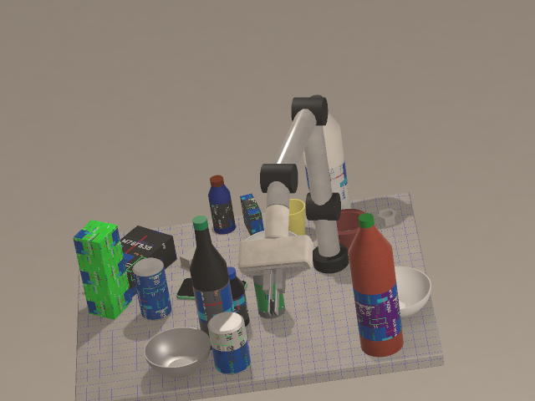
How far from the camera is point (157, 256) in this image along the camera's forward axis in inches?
190.16

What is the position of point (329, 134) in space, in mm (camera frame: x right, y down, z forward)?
(134, -143, 4791)

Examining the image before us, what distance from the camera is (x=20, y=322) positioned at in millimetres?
6291

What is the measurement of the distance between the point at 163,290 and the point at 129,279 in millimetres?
122

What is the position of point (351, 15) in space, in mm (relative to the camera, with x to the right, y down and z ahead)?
(287, -633, 7587)

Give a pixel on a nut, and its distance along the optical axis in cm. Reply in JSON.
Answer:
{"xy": [387, 217], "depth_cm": 488.5}

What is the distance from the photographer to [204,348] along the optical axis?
455.4 cm

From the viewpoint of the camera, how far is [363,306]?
4.44 m

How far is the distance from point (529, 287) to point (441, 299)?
243mm

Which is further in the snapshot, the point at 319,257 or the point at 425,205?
the point at 425,205

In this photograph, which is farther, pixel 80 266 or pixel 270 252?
pixel 80 266

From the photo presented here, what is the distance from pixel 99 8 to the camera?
787.8 centimetres

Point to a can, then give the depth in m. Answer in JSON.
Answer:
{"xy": [229, 342], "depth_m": 4.462}

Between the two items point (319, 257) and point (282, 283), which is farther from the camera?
point (319, 257)

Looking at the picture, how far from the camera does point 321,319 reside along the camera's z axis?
4.63 m

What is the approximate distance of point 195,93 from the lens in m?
7.27

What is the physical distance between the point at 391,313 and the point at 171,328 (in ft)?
1.53

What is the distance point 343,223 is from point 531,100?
2.20 meters

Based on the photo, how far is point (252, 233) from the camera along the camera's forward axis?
4.90 m
